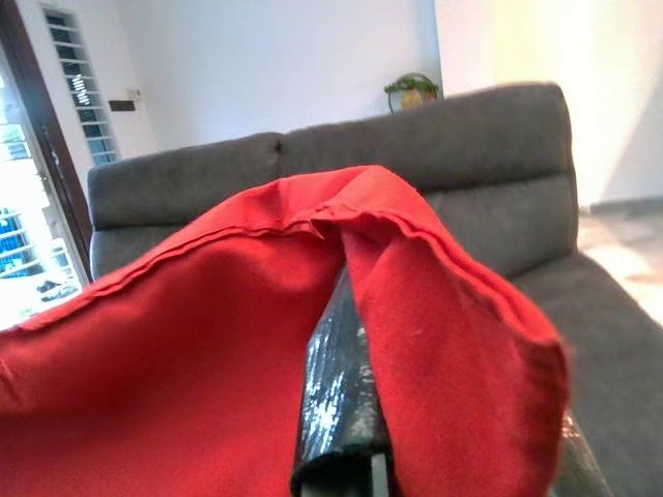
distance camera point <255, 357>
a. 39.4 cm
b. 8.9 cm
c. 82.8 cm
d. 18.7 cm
b
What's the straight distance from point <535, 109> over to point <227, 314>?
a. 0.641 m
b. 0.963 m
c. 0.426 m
b
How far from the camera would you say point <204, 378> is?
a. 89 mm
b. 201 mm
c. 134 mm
a
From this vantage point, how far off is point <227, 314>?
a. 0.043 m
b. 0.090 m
b
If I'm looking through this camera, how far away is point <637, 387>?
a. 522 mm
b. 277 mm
a
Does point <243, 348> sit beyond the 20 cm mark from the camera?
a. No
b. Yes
a
